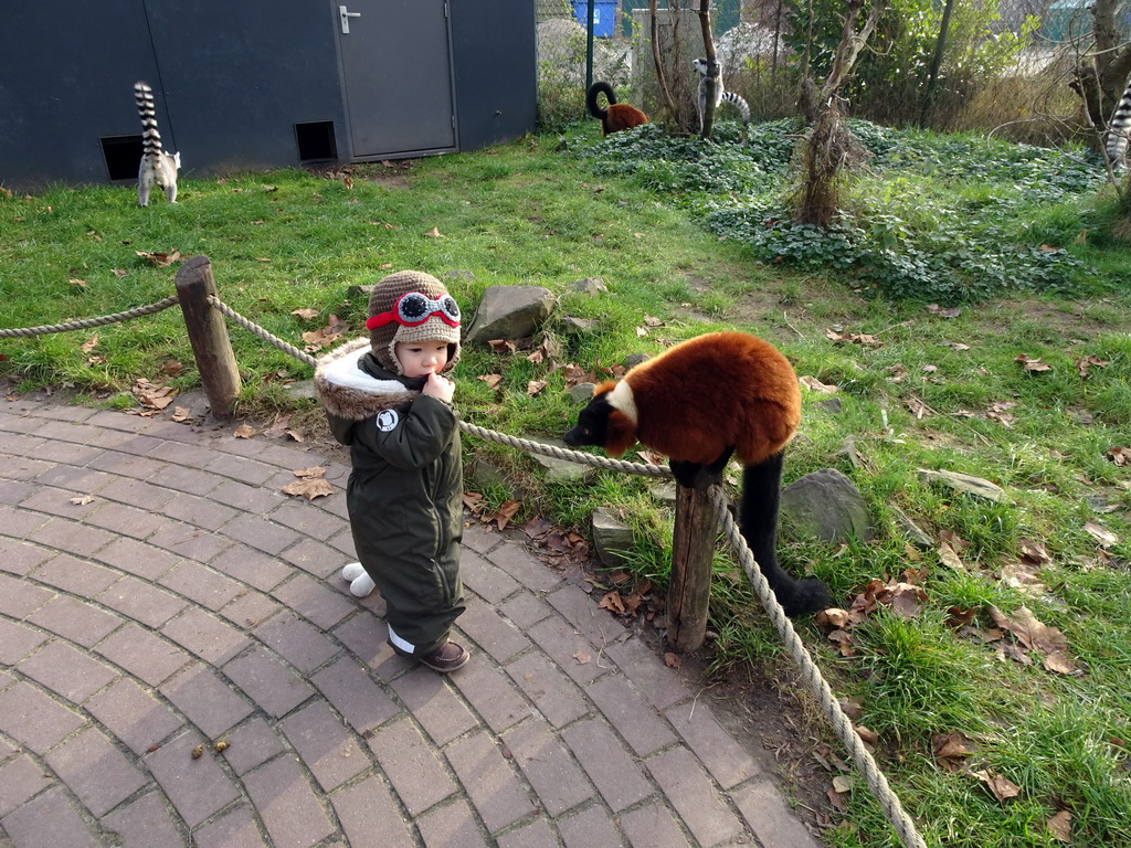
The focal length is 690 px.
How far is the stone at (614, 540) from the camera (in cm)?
327.5
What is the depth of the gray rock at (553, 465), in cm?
373.5
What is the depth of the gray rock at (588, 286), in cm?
550.0
